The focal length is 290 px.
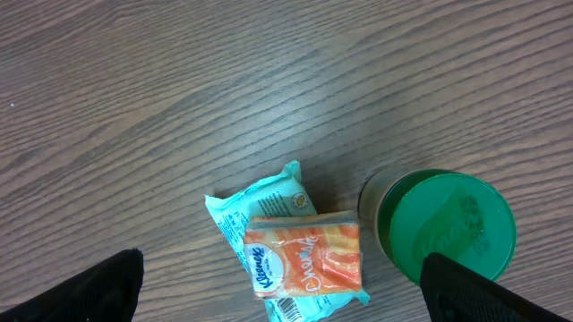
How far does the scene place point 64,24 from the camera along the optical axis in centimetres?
24.7

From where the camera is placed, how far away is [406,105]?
0.231 metres

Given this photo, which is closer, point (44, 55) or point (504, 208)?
point (504, 208)

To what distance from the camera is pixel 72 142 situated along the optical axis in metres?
0.250

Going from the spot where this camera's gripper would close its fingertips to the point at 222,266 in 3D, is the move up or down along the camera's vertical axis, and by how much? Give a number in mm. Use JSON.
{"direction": "down", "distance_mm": 56}

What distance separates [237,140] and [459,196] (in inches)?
6.38

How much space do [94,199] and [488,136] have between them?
1.086ft

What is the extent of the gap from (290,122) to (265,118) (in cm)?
2.1

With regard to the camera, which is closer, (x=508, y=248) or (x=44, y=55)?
(x=508, y=248)

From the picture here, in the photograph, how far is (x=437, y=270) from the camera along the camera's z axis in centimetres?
8.6

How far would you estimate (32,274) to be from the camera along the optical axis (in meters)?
0.254

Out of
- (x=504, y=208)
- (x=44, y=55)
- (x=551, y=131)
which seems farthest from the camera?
(x=44, y=55)

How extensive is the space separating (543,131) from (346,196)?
0.532 ft

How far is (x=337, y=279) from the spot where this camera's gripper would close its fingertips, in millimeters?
93

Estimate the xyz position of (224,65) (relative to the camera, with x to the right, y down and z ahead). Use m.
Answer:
(-0.049, -0.078, 0.240)

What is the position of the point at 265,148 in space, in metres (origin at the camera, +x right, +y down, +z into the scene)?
(-0.015, -0.010, 0.239)

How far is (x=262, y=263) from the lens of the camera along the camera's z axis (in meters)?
0.177

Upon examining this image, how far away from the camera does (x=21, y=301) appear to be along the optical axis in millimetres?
256

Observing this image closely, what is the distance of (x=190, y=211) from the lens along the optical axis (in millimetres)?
245

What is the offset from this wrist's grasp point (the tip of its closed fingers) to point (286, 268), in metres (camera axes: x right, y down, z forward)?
(0.001, 0.031, 0.081)

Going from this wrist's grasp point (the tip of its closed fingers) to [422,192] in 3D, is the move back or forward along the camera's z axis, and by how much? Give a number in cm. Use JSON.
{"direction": "forward", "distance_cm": 5.7}

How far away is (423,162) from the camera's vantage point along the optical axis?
232mm

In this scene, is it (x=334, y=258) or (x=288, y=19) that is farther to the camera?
(x=288, y=19)

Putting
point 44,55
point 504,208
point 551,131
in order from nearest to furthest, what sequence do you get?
point 504,208, point 551,131, point 44,55

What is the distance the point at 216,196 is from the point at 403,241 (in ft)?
0.493

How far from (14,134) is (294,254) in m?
0.266

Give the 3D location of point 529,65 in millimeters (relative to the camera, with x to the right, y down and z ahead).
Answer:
(192, -74, 225)
